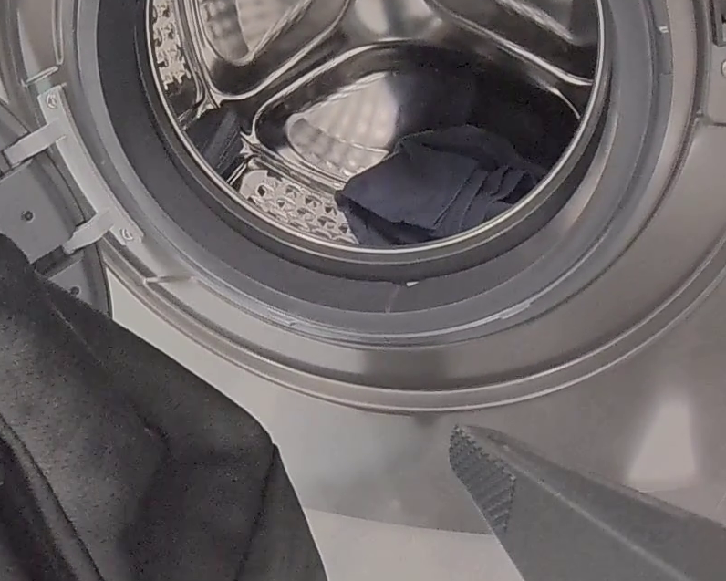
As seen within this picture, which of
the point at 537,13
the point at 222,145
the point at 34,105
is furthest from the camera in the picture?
the point at 222,145

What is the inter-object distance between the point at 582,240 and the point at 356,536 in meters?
0.422

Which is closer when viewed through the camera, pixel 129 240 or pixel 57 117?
pixel 57 117

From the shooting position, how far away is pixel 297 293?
33.4 centimetres

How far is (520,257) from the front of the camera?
0.947ft

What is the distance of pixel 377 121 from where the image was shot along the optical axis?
541 millimetres

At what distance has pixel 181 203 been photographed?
0.321m

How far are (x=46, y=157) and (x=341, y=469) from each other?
377 mm

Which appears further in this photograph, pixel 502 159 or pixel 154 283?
pixel 502 159

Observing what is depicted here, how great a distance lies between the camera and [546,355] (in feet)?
1.005

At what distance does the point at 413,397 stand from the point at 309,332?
0.293 ft

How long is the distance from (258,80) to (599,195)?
1.417ft

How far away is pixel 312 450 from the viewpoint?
44.6cm

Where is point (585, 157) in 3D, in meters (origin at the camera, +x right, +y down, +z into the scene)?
(0.134, -0.072, 0.272)

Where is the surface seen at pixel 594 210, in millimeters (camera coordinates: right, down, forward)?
(117, -36, 235)

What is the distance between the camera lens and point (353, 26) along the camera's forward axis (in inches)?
17.75

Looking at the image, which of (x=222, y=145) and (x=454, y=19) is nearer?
(x=454, y=19)

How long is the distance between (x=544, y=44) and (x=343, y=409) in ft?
1.297

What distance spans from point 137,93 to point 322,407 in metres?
0.283

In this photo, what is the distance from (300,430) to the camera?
0.426 m

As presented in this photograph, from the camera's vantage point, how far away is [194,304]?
1.190 feet

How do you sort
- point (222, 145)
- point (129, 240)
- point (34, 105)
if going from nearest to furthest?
point (34, 105)
point (129, 240)
point (222, 145)

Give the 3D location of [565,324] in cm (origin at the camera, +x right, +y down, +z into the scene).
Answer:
(12.0, 2.2, 28.8)
